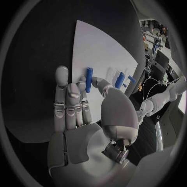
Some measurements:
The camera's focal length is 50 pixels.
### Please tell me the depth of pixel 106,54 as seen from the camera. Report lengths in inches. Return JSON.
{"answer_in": 4.7}

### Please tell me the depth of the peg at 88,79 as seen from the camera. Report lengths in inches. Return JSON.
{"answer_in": 4.8}

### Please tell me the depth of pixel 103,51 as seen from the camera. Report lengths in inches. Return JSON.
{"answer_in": 4.4}

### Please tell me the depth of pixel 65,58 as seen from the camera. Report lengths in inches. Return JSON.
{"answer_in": 3.4}

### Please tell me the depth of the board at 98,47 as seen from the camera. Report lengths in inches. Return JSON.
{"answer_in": 3.9}

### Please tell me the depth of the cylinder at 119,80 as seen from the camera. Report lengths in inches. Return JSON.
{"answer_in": 6.5}

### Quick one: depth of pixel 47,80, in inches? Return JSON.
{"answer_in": 3.4}

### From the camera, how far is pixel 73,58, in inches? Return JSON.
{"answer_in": 3.6}

